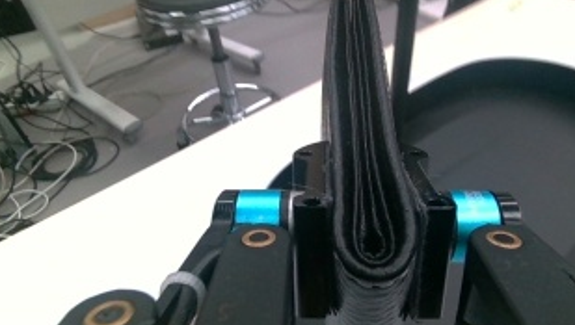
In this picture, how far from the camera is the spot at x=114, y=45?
About 200.1 centimetres from the camera.
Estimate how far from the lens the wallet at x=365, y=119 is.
The wallet at x=365, y=119 sits about 9.5 centimetres away.
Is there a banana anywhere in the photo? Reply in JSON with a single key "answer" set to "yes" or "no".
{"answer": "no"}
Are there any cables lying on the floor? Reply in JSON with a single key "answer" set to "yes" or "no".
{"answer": "yes"}
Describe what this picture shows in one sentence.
A black gripper with bright blue parts holds a folded, layered black item that looks like a wallet above a white table, with a wheeled stool and tangled cables on the floor behind.
